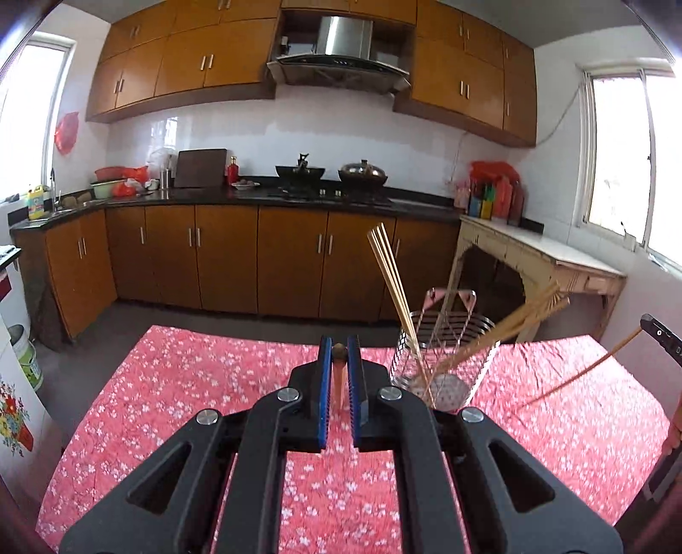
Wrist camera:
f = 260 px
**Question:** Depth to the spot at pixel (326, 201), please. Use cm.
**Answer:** 135.4 centimetres

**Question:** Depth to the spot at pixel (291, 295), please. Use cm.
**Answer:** 150.8 centimetres

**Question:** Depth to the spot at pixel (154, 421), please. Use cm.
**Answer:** 23.8 centimetres

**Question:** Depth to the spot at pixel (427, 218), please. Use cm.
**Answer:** 139.1 centimetres

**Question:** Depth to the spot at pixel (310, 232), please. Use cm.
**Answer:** 136.9 centimetres

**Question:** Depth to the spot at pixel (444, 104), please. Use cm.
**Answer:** 130.5 centimetres

